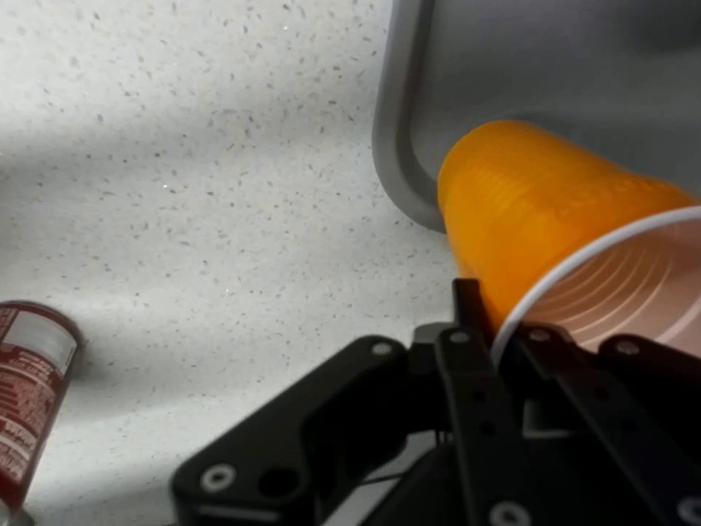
### how far apart the surface at (16, 135) and the speckled white tabletop at pixel (233, 182)
3.6 inches

### depth check: the surface at (296, 107) vs the surface at (125, 305), which is farther
the surface at (125, 305)

### How far from the camera would you say the speckled white tabletop at pixel (233, 182) is?
10.4 inches

### Who is nearer to the camera, the surface at (414, 73) or the surface at (111, 342)?
the surface at (414, 73)

### Give me the range from the camera to the surface at (16, 135).
9.4 inches

### Out of the surface at (377, 307) and the surface at (634, 75), which one is the farther away?
the surface at (377, 307)

